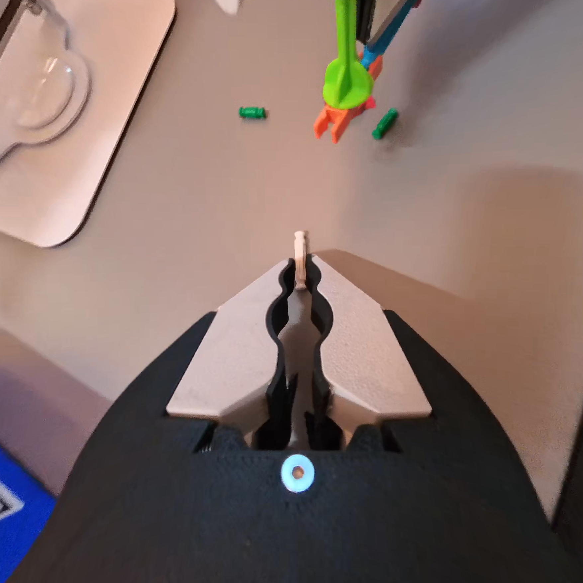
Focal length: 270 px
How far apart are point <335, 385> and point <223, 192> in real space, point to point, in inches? About 5.9 in apart.
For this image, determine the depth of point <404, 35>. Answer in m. About 0.160 m.
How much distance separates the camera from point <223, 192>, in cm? Estimated at 17.5 cm.
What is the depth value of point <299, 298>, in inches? Maybe 6.0 in.
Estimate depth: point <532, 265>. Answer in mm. Depth: 125 mm.
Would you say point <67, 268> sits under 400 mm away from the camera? yes
